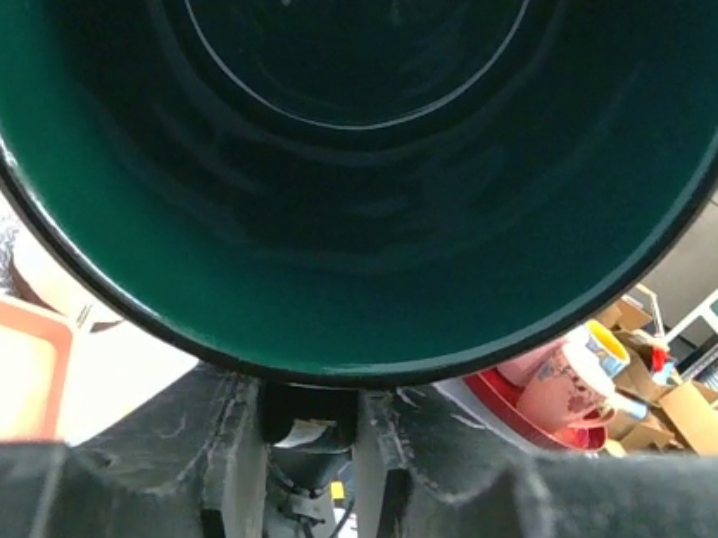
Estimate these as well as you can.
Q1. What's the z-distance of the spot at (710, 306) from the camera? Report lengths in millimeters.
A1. 4102

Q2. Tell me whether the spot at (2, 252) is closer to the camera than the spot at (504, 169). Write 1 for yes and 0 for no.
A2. 0

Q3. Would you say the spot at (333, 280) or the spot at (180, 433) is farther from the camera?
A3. spot at (333, 280)

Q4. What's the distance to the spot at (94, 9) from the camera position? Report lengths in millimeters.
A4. 117

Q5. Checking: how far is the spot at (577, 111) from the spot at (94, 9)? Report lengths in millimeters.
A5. 81

